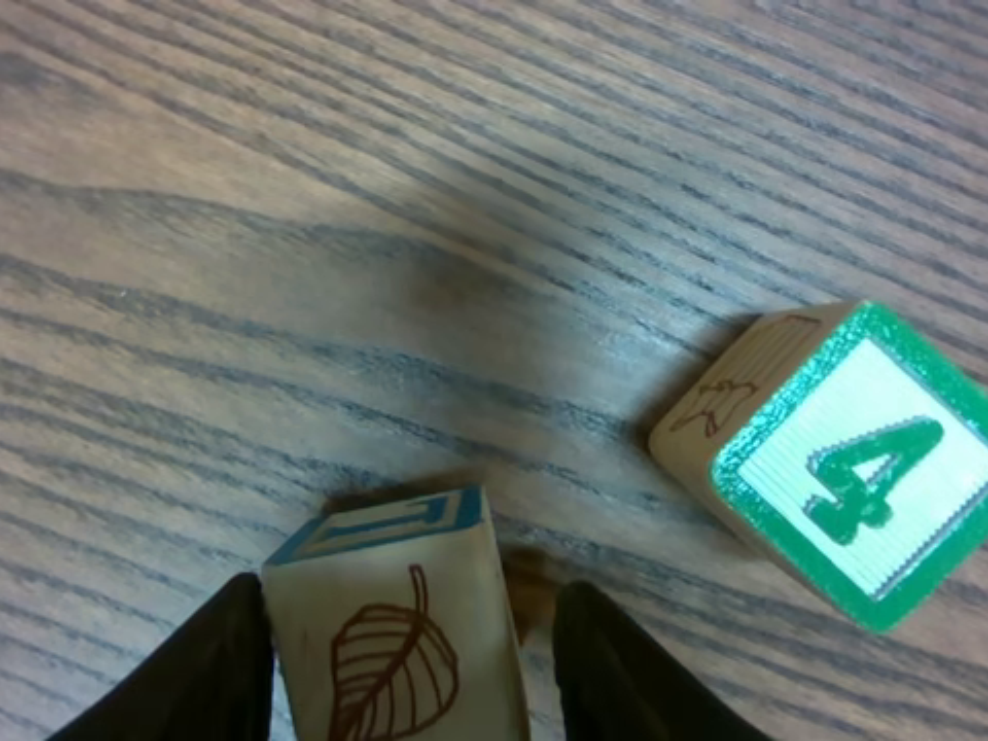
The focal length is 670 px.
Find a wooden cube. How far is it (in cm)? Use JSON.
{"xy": [836, 441], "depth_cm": 7.9}
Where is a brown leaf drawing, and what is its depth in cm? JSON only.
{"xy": [392, 655], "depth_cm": 8.4}
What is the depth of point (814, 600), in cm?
10.9
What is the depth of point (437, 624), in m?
0.084
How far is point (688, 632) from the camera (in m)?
0.111
